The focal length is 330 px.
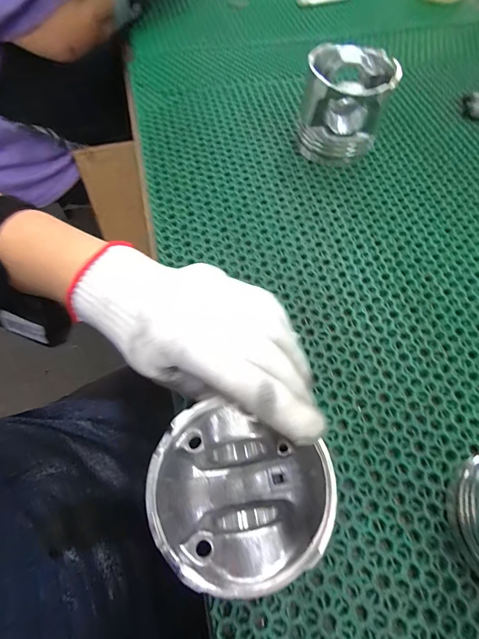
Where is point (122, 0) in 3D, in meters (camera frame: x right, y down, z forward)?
(-0.170, -0.464, 0.481)

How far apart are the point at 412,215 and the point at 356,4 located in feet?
1.710

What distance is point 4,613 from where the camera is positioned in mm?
172

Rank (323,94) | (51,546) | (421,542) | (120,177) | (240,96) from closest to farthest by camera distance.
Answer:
(421,542)
(51,546)
(323,94)
(240,96)
(120,177)

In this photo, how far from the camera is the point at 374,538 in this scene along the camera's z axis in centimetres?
22.9

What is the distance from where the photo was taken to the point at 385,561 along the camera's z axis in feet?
0.732

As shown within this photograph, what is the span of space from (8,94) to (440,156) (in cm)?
68.4

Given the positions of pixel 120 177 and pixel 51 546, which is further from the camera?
pixel 120 177

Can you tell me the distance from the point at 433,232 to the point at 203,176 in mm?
267

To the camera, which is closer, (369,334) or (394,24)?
(369,334)

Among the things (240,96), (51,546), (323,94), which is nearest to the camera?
(51,546)

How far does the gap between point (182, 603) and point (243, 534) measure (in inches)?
11.40

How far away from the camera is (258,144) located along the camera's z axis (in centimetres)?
41.9

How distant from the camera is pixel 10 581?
189 millimetres

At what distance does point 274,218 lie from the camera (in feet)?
1.188

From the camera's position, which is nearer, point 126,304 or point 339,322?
point 126,304

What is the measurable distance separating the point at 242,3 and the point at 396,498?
790mm

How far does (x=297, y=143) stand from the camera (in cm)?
41.7

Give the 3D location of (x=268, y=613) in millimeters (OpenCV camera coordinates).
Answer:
(19, 188, 211)

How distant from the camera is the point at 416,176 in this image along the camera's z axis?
395 mm

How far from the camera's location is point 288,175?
39.2 cm

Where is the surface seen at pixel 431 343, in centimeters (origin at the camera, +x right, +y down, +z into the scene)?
(17.3, 2.2, 29.4)

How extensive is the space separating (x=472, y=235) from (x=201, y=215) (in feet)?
0.966
